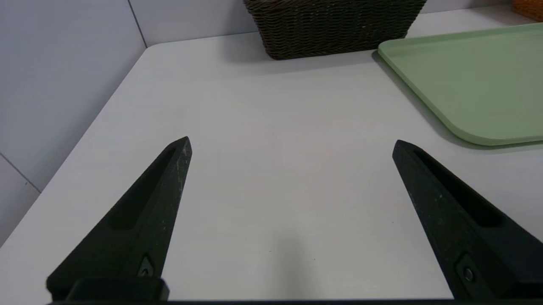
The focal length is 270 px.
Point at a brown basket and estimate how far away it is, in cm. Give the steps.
Location: (308, 28)
Edge pixels: (258, 29), (407, 29)
Size in pixels = 407 − 258 = 149 px
Physical size ≈ 24.1 cm
Depth = focal length × physical size ÷ size in pixels = 270 × 24.1 ÷ 149 = 43.7 cm
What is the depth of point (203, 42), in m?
0.564
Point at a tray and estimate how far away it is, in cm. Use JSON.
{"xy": [472, 71], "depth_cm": 37.0}
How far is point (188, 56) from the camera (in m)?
0.512
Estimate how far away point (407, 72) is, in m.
0.384
